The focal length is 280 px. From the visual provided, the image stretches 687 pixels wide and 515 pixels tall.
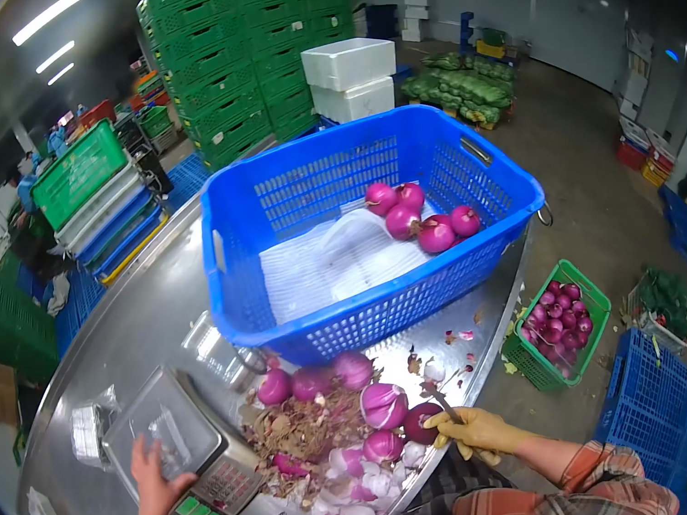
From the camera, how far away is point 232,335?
32.9 cm

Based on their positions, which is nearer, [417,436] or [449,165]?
[417,436]

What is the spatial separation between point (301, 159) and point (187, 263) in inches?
20.20

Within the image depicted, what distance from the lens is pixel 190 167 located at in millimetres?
2414

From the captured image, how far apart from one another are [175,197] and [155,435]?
2144mm

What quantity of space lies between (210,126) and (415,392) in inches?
80.70

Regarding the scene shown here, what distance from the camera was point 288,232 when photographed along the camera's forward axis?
2.507 feet

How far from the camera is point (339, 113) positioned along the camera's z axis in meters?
2.03

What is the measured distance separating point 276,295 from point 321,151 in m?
0.36

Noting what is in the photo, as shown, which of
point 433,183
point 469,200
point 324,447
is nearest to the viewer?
point 324,447

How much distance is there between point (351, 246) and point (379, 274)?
0.369 feet

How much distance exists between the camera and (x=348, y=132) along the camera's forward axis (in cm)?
61.3

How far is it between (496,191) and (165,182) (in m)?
2.56

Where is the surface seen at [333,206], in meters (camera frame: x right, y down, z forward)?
(-0.028, -0.139, 0.762)

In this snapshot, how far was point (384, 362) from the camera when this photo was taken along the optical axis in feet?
1.88

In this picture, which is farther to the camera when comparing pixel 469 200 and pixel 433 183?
pixel 433 183

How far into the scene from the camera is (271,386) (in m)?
0.51

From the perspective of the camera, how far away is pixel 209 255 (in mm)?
421

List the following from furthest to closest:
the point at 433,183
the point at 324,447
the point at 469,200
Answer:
the point at 433,183 → the point at 469,200 → the point at 324,447

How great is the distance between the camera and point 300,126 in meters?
2.37

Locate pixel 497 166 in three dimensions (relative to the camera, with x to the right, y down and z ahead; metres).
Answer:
(0.318, -0.189, 0.495)

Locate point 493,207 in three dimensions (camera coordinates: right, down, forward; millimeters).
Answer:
(335, -112, 557)
